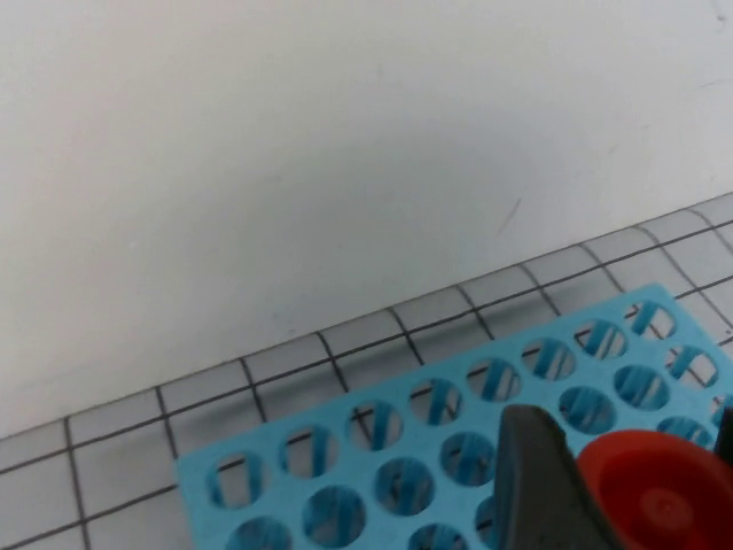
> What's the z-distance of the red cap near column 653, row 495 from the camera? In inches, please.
That's 4.3 inches.
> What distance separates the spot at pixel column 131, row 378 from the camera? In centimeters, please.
About 38.3 centimeters.
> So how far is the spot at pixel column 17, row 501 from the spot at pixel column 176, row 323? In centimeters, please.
~12.0 centimeters
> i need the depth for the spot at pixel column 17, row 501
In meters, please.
0.358 meters or so.
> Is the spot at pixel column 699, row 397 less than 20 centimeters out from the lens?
no
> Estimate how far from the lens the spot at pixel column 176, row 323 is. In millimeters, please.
Close to 366 millimeters.
